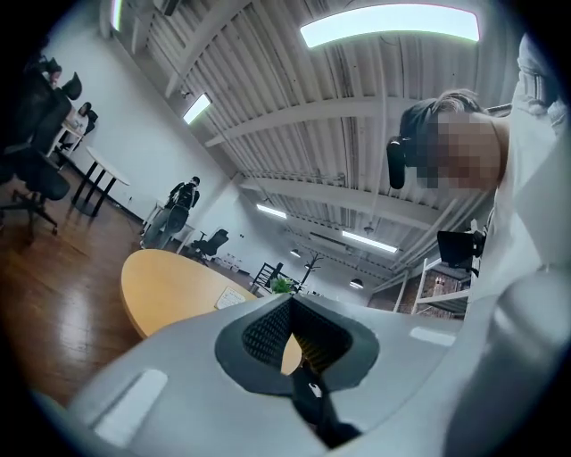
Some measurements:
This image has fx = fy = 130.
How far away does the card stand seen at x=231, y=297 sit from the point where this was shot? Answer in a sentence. The depth is 0.58 m.
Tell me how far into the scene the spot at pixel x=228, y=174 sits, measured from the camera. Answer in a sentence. It's 4.07 m away.
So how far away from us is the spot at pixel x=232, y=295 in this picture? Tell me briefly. Depth: 0.59 m.
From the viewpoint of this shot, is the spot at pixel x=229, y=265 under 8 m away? Yes.
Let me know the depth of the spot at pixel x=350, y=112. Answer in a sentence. I'd say 1.12 m.
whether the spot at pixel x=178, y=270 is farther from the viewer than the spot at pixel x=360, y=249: No.
